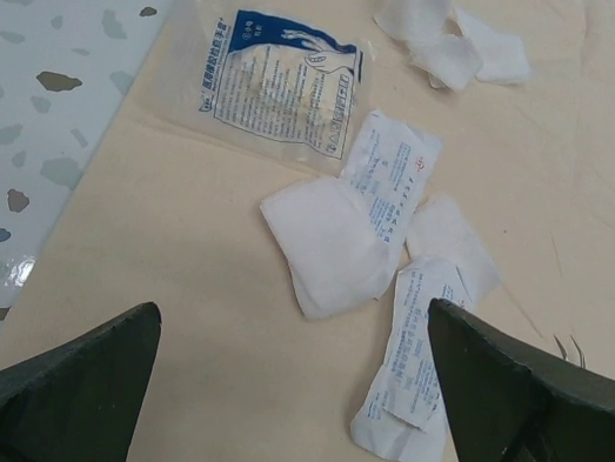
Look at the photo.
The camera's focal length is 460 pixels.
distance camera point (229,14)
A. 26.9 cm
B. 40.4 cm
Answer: A.
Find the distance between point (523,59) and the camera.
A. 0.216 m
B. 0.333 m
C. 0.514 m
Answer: B.
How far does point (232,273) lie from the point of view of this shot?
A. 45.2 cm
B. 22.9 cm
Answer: B.
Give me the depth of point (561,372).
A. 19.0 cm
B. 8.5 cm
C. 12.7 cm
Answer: B.
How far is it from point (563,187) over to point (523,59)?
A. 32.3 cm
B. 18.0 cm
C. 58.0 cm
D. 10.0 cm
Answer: D.
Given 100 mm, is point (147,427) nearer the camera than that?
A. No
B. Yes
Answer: A.
